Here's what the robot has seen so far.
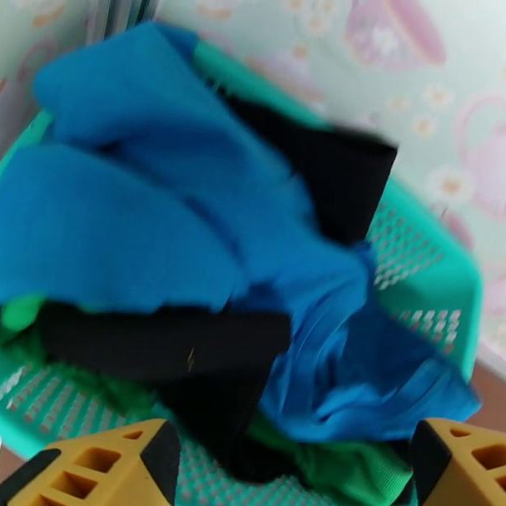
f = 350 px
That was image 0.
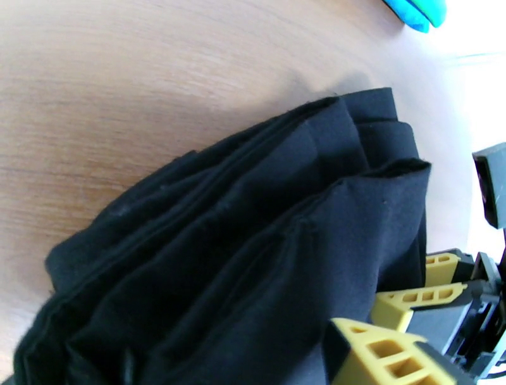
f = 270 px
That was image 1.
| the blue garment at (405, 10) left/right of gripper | right |
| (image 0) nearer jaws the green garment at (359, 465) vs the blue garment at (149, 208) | the blue garment |
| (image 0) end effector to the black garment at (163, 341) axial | 7 cm |
